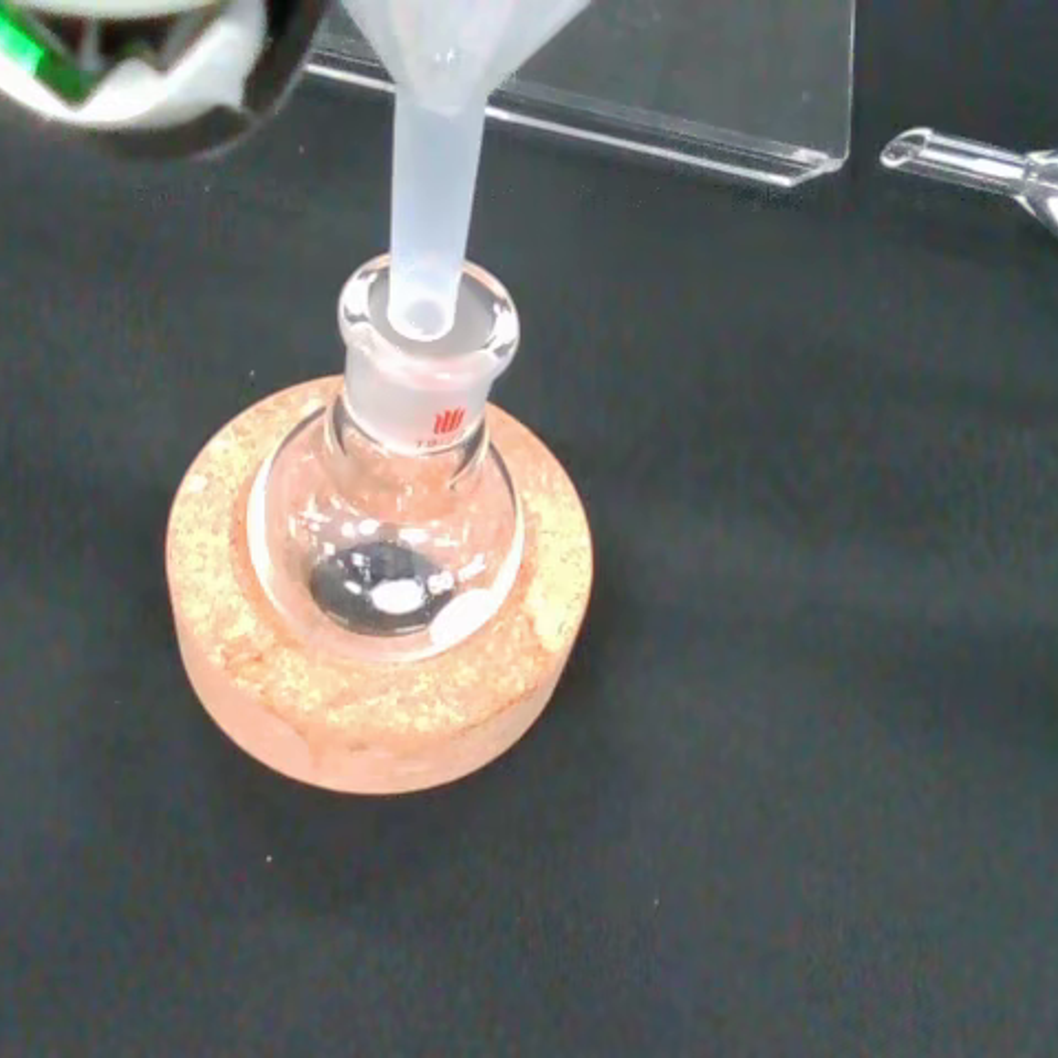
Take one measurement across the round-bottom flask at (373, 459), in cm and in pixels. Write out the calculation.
True size ≈ 4.1 cm
Edge pixels: (270, 459), (501, 459)
Apparent size = 501 - 270 = 231 px
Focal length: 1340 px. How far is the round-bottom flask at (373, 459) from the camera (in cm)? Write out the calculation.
Depth = focal length * true size / apparent size = 1340 * 4.1 / 231 = 23.8 cm
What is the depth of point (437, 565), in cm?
23.5
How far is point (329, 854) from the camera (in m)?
0.25
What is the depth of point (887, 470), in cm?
31.4
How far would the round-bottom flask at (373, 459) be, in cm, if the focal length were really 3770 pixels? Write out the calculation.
Depth = focal length * true size / apparent size = 3770 * 4.1 / 231 = 66.9 cm
